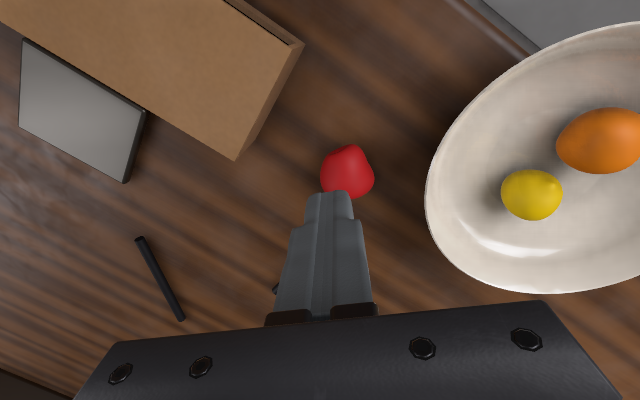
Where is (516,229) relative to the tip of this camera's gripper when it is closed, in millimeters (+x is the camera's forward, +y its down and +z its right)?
(148, 21, 187)

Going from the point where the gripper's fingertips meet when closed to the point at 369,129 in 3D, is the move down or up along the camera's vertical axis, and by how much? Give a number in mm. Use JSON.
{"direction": "up", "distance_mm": 73}

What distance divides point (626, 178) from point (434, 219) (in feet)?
0.546

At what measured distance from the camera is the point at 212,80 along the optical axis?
0.742ft

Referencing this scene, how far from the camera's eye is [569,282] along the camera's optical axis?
0.282 m

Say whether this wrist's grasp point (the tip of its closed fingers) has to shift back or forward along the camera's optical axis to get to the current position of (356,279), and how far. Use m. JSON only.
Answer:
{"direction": "back", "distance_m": 0.065}

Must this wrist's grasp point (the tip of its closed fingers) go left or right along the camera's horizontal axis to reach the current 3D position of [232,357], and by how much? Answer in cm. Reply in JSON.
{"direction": "left", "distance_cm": 2.4}

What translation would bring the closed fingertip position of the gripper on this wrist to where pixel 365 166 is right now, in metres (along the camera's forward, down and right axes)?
(0.118, -0.038, 0.034)

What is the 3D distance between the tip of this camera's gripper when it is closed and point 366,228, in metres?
0.194

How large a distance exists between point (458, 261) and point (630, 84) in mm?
183

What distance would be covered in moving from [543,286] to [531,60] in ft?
0.676

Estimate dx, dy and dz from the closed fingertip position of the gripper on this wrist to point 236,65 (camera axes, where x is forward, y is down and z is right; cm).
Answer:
(6.6, -10.4, -6.6)

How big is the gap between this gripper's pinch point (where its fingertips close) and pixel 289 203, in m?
0.189

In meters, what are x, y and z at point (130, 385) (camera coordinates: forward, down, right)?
(0.061, 0.037, -0.037)

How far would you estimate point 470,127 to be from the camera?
25.5 cm

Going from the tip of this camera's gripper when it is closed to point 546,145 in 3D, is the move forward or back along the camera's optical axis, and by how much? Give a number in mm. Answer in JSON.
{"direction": "forward", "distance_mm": 110}

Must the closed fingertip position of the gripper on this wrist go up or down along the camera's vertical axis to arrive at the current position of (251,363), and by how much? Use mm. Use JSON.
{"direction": "down", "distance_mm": 24}

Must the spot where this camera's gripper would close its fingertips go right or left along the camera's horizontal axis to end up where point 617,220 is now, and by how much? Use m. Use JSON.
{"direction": "right", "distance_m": 0.262}

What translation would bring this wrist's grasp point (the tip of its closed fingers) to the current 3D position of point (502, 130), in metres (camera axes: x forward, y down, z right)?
(0.108, -0.067, 0.149)

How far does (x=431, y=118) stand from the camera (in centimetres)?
27.2
